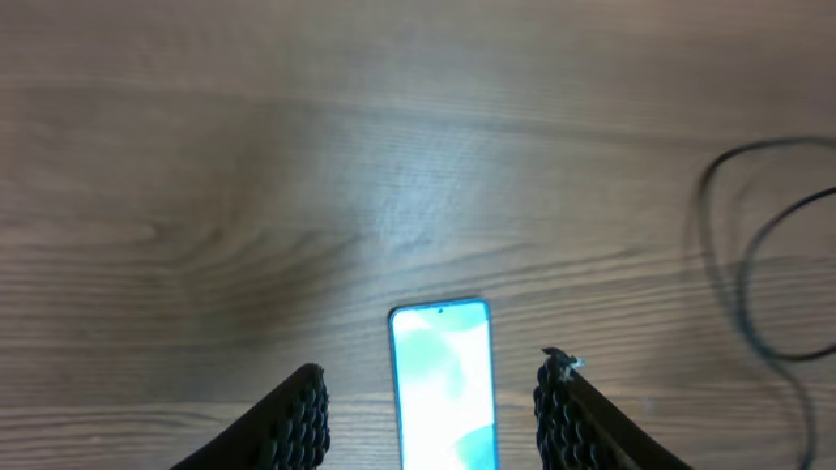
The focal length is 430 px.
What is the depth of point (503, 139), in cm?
32.2
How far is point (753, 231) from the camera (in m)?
0.378
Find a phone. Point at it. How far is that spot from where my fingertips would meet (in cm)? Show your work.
Where the fingertips would meet: at (415, 386), depth ≈ 9.5 cm
Phone: at (442, 364), depth ≈ 31.8 cm
Forward = object depth − fingertip depth = 31.8 − 9.5 = 22.3 cm
Right of the fingertips ≈ 1.8 cm
Down from the fingertips ≈ 6.3 cm
Distance = √(forward² + right² + down²) = √(22.3² + 1.8² + 6.3²) = 23.2 cm
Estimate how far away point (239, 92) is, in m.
0.283
